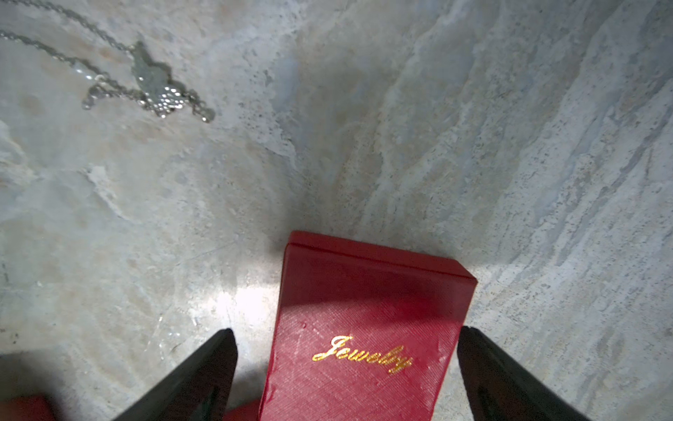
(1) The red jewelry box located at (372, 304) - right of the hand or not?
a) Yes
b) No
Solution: a)
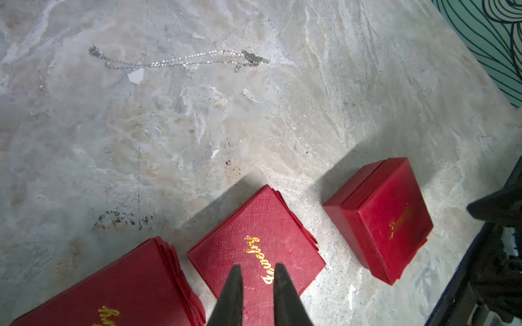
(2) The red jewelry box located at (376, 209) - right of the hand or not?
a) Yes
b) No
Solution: a)
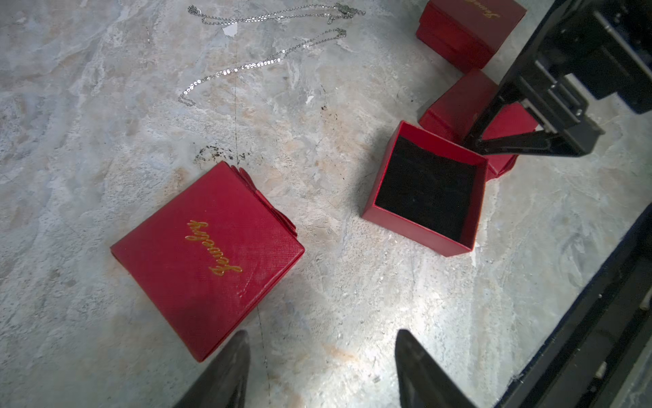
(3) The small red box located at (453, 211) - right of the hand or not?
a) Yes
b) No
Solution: a)
